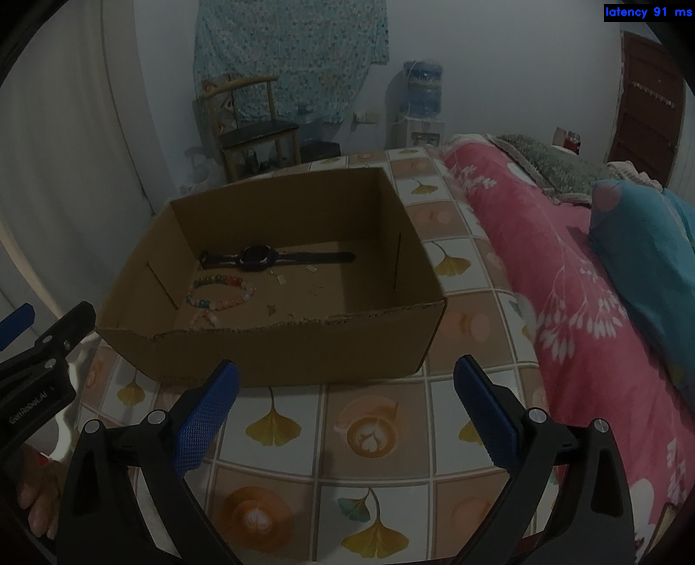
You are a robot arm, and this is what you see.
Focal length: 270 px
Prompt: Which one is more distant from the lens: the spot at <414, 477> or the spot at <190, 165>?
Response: My answer is the spot at <190, 165>.

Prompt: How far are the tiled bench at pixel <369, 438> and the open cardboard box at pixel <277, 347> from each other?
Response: 11.4 centimetres

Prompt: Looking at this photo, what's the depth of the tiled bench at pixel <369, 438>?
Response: 20.4 centimetres from the camera.

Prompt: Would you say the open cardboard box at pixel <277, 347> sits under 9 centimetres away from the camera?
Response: no

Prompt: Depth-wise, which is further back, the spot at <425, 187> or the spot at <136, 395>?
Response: My answer is the spot at <425, 187>.

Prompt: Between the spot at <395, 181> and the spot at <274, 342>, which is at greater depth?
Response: The spot at <395, 181>, I'd say.

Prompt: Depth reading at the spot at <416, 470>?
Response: I'd say 17.9 centimetres.

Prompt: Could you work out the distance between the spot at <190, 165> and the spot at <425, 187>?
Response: Around 169.4 centimetres, point to point.

